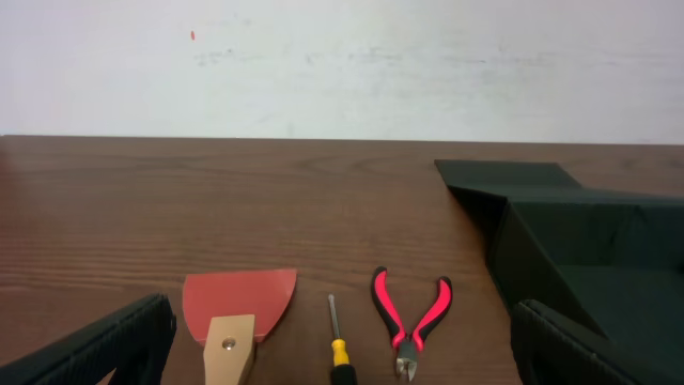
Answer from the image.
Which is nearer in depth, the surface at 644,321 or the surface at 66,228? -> the surface at 644,321
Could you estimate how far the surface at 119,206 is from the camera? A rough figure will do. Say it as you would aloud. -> forty-three centimetres
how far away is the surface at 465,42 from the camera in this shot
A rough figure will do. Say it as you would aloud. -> fifty-nine centimetres
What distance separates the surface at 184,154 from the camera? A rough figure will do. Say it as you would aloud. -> fifty-seven centimetres
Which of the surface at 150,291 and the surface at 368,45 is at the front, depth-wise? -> the surface at 150,291
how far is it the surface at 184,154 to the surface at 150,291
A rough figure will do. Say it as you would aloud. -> thirty-one centimetres
